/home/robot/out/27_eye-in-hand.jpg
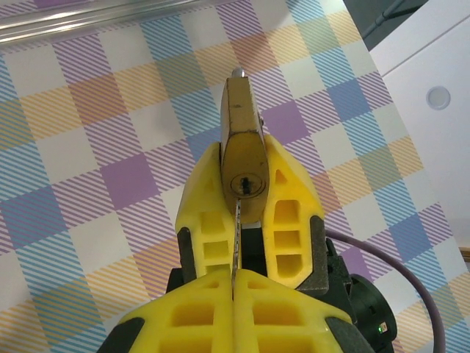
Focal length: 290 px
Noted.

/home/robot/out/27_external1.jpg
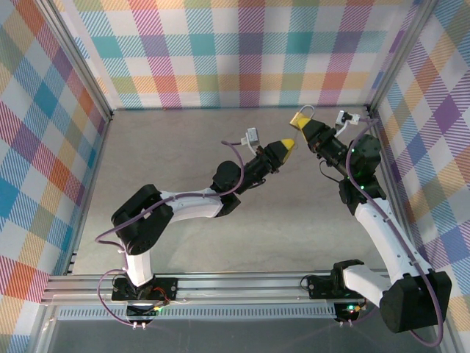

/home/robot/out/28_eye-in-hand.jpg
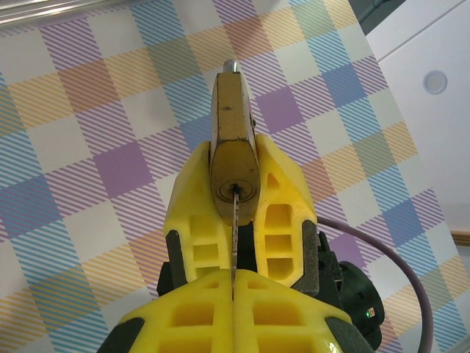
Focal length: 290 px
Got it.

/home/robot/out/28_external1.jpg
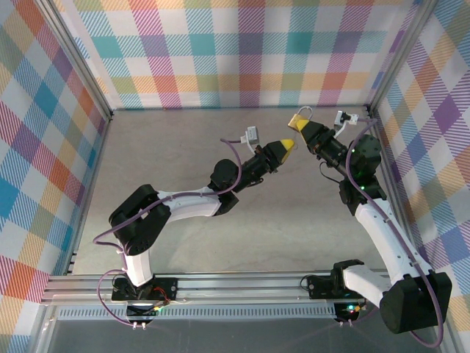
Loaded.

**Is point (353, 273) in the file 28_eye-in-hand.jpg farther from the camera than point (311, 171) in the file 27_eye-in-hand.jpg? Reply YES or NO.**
NO

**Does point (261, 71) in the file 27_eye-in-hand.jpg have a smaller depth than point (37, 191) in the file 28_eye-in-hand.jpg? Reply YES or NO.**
NO

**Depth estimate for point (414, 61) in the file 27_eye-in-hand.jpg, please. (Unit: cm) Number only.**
154.9

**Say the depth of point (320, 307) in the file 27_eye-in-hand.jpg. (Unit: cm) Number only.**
6.8

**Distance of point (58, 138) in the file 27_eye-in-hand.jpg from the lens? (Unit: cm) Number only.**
53.9

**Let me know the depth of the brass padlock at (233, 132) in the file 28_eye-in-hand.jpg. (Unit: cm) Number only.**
8.7

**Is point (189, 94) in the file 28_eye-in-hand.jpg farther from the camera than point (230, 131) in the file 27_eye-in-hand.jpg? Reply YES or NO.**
YES

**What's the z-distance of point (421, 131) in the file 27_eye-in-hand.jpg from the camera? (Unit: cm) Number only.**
169.0

